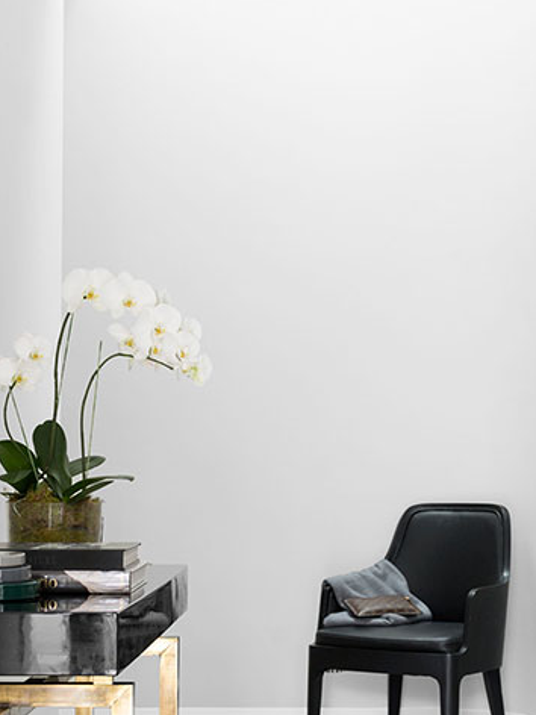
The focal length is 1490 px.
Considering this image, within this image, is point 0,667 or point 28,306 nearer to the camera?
point 0,667

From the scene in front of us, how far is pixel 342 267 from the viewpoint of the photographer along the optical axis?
558 centimetres

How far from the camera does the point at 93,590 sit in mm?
2560

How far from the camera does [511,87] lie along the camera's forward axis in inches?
217

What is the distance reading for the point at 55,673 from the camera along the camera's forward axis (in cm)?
233

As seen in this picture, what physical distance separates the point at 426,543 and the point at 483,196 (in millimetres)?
1306

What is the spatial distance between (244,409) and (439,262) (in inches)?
35.8

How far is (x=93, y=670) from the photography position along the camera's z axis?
2319 millimetres

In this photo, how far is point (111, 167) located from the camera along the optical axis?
5.64m

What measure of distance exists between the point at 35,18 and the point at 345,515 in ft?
7.37

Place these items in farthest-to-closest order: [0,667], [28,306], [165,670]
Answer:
[28,306] → [165,670] → [0,667]

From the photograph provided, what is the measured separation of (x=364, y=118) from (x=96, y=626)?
3.60 metres

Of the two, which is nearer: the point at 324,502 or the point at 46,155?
the point at 46,155

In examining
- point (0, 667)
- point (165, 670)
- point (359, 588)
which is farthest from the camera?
point (359, 588)

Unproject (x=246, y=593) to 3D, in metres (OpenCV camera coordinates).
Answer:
(-0.08, 0.87, 5.47)

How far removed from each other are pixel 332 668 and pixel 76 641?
2.60m

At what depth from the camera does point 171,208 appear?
5.62m

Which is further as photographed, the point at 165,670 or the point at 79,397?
the point at 79,397

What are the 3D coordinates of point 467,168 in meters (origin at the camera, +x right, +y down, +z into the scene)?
(0.74, -0.70, 5.56)

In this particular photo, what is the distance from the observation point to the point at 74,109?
5.68 metres

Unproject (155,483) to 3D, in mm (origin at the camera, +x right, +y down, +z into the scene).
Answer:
(-414, 469, 5537)

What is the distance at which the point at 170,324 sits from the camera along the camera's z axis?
290 cm

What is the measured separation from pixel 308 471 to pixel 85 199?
1.30 meters
